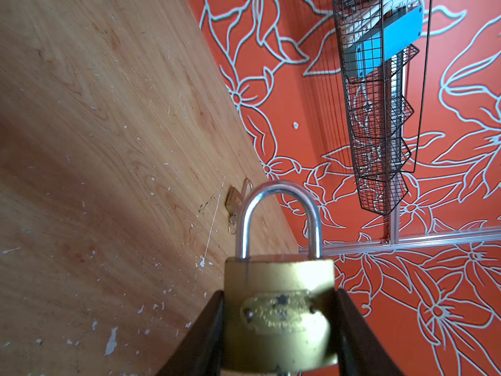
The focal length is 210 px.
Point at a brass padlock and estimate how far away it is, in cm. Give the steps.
Pixel: (279, 289)
Opposite edges: (224, 275), (334, 277)
Size in pixels = sqrt((334 - 224)^2 + (277 - 275)^2) = 110 px
Physical size: about 4.6 cm
Depth = focal length * physical size / size in pixels = 210 * 4.6 / 110 = 8.8 cm
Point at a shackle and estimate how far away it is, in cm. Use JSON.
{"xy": [273, 187], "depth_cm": 10.0}
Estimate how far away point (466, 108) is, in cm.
52.0
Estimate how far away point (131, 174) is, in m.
0.242
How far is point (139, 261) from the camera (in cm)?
23.3
